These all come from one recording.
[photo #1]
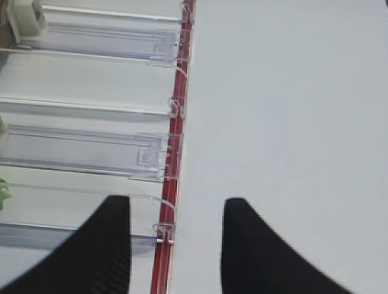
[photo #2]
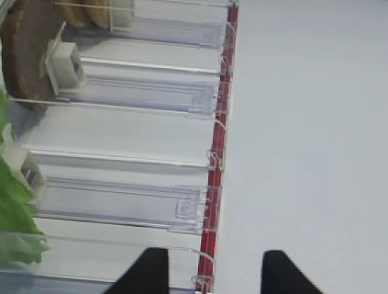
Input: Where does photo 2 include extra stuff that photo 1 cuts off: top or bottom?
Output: top
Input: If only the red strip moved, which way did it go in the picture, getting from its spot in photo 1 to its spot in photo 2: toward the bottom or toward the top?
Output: toward the bottom
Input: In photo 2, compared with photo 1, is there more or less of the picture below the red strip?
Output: less
